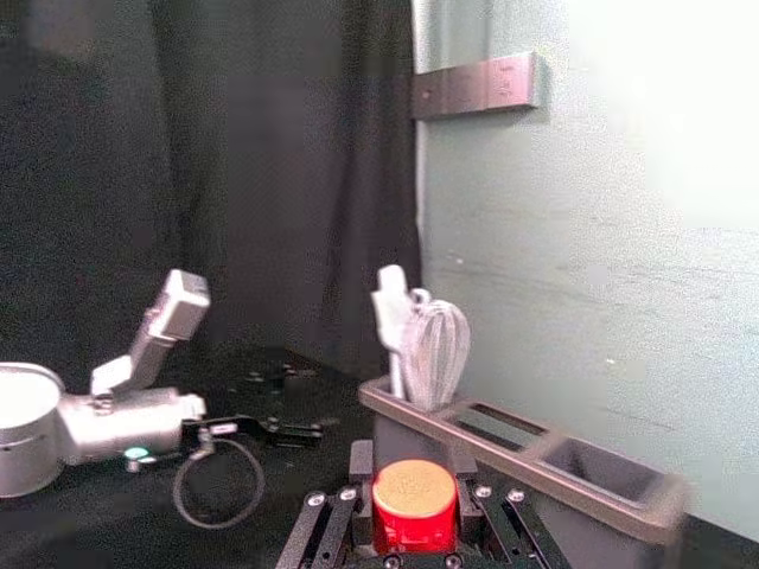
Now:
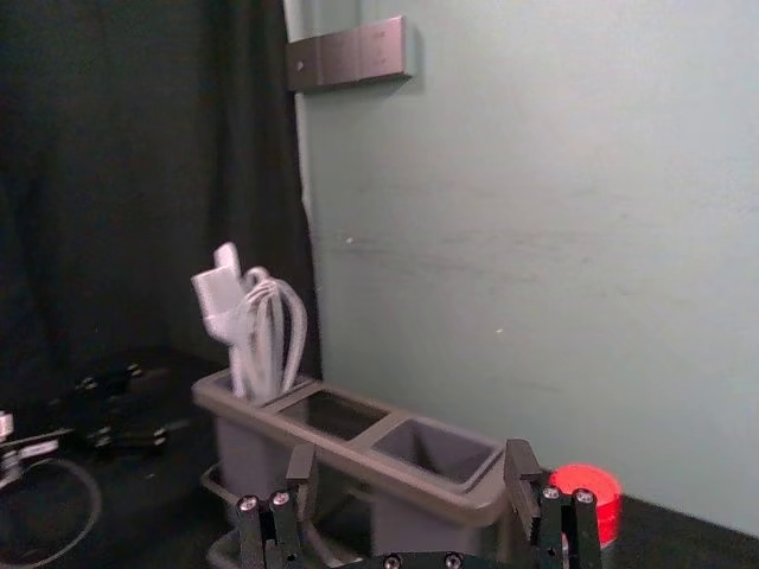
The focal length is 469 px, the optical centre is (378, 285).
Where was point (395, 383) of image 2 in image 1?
[495, 403]
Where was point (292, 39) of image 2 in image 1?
[420, 71]
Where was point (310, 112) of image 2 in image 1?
[430, 138]
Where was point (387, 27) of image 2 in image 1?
[515, 62]
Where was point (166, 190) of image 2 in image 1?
[298, 207]
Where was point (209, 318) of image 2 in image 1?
[382, 329]
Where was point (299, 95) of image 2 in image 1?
[421, 122]
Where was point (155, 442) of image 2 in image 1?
[314, 435]
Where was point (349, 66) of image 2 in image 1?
[474, 97]
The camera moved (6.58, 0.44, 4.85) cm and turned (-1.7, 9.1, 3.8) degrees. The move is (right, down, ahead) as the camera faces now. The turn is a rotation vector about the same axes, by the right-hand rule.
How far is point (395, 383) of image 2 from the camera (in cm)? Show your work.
In image 1: (495, 403)
Lens distortion: small
Corrected for the turn = (495, 403) rotated by (1.7, -9.1, -3.8) degrees = (425, 380)
Parallax in x = 425 - 395 = 30 px
Pixels from centre = 425 - 378 = 47 px
Depth = (focal length × move right - pixels from centre × move ahead) / parallax = (469 × 6.58 - 47 × 4.85) / 30 = (3086.02 - 227.95) / 30 = 2858.07 / 30 = 95.3 cm
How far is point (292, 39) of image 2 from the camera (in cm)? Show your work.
In image 1: (420, 71)
Lens distortion: small
Corrected for the turn = (420, 71) rotated by (1.7, -9.1, -3.8) degrees = (330, 54)
Parallax in x = 330 - 292 = 38 px
Pixels from centre = 330 - 378 = -48 px
Depth = (focal length × move right - pixels from centre × move ahead) / parallax = (469 × 6.58 - (-48) × 4.85) / 38 = (3086.02 - (-232.8)) / 38 = 3318.82 / 38 = 87.3 cm
